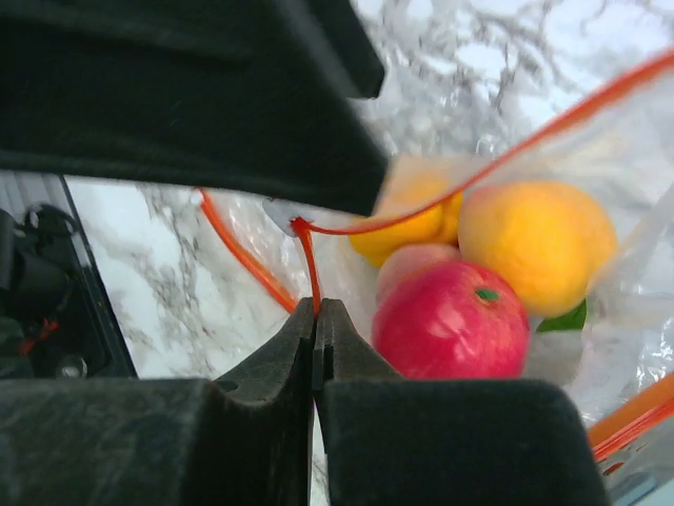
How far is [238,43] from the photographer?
66 mm

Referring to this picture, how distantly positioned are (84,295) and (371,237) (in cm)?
29.4

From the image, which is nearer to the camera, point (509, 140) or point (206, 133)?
point (206, 133)

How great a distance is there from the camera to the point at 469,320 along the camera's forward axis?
0.183m

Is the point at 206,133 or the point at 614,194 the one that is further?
the point at 614,194

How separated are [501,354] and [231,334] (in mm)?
259

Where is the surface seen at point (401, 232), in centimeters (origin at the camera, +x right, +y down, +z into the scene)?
(4.4, -1.6, 29.3)

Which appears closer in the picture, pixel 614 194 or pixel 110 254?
pixel 614 194

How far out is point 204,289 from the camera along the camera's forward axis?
1.289 ft

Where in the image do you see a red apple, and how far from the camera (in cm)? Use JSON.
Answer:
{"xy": [451, 323], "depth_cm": 18.3}

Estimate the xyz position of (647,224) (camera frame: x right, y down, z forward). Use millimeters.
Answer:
(264, -26, 351)

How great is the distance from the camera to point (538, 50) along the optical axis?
422mm

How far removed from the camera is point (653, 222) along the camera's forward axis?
0.351 metres

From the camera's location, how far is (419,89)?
428 mm

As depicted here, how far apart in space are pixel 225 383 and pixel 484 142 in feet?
1.257

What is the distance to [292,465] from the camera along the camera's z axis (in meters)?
0.062

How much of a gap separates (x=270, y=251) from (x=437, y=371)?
24.8 cm

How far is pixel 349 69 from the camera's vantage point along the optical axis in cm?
15.6
